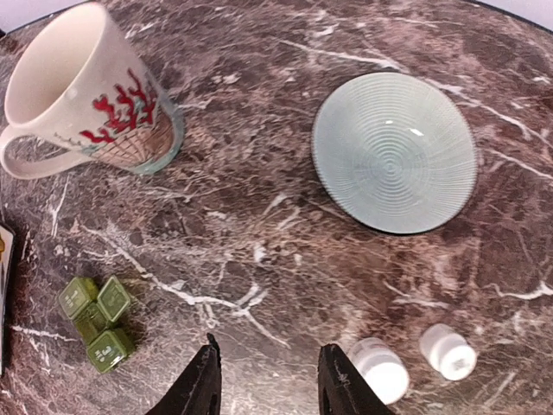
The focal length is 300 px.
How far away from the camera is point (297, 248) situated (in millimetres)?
226

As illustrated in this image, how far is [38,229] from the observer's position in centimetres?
27.6

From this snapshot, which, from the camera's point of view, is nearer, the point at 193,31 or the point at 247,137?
the point at 247,137

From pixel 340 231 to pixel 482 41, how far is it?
0.268 meters

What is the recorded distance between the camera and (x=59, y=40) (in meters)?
0.151

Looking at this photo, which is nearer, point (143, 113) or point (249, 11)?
point (143, 113)

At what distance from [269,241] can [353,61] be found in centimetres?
18.2

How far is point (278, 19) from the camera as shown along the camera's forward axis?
26.9cm

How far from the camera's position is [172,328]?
231mm

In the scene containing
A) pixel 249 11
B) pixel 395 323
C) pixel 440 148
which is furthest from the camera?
pixel 249 11

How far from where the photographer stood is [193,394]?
0.064 m

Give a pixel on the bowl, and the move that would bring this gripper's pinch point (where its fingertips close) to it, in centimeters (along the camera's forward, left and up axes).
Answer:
(393,151), offset (11.9, -9.6, 9.5)

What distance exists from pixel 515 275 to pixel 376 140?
17.2cm

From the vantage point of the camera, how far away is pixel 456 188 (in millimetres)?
162

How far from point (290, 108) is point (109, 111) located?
15.0 cm

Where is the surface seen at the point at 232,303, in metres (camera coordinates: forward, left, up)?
(0.227, 0.029, -0.076)

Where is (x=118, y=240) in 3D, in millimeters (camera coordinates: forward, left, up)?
(254, 141, -31)

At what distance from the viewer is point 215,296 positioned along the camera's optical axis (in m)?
0.230
